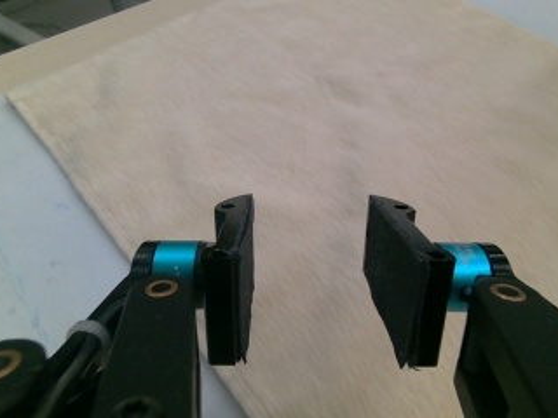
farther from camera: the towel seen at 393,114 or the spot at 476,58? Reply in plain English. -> Between the towel seen at 393,114 and the spot at 476,58, the object deeper in the scene is the spot at 476,58.
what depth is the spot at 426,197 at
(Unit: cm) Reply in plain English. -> Measured from the camera, the spot at 426,197 is 21.2 cm away.
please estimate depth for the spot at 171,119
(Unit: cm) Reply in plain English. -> From where the picture was taken, the spot at 171,119 is about 24.1 cm away.
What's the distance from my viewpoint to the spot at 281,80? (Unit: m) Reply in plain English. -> The spot at 281,80 is at a depth of 0.266 m.
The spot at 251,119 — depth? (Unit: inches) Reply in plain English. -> Seen from the camera, the spot at 251,119 lies at a depth of 9.6 in.
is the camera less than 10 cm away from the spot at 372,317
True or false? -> false
